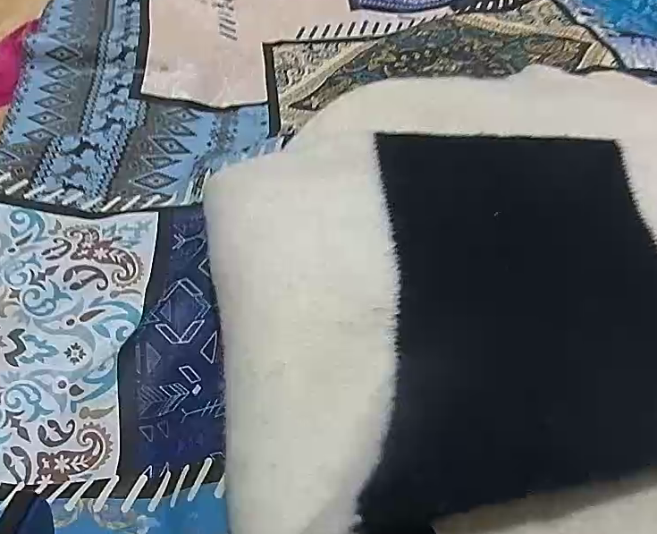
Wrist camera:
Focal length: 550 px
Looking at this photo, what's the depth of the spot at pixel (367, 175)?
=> 18.9 centimeters
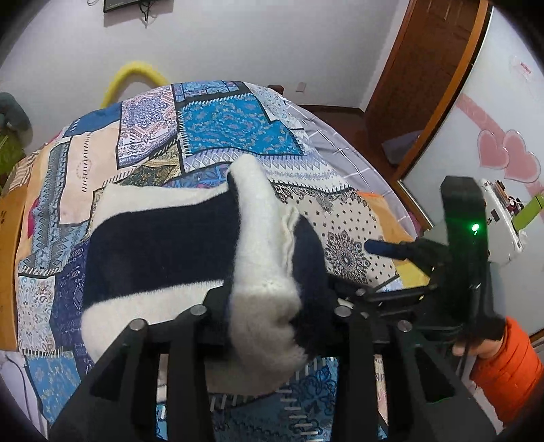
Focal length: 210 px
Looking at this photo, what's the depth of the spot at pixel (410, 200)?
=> 118.4 centimeters
